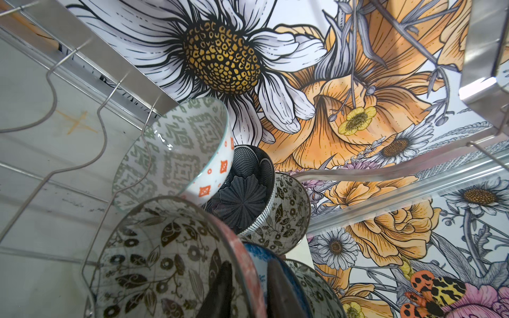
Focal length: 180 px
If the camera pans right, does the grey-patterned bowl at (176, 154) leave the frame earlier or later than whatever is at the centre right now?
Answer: earlier
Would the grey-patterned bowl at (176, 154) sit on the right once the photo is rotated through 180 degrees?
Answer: yes
